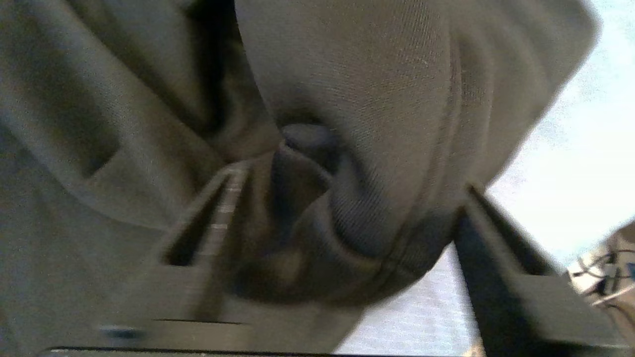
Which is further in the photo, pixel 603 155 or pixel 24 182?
pixel 603 155

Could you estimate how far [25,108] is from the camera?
0.126 metres

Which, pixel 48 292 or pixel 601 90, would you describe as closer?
pixel 48 292

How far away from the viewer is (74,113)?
0.134 m

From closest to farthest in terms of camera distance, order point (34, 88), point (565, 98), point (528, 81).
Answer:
1. point (34, 88)
2. point (528, 81)
3. point (565, 98)

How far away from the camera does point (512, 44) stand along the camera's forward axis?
0.198 metres

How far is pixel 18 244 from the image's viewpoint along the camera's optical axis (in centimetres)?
16.6

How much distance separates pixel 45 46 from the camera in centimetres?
12.8

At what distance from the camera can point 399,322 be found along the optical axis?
0.239 meters

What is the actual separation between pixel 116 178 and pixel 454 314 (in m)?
0.251

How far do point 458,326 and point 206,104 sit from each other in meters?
0.247

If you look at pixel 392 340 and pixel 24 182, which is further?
pixel 392 340

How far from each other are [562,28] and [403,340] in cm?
24.1

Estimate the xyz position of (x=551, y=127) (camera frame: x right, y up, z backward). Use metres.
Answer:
(0.231, 0.057, -0.316)

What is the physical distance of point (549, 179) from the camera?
30.7cm

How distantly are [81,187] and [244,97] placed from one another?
82 millimetres

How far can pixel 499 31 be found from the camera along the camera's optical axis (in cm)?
19.8

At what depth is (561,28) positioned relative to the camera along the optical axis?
0.680 feet

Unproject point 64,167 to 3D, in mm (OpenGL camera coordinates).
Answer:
(-105, 7, -133)

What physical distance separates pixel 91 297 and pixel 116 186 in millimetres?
76

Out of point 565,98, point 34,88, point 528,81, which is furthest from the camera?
point 565,98

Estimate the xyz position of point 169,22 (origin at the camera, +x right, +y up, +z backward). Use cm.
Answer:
(-6.6, 7.3, -14.3)

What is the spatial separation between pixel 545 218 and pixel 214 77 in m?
0.313
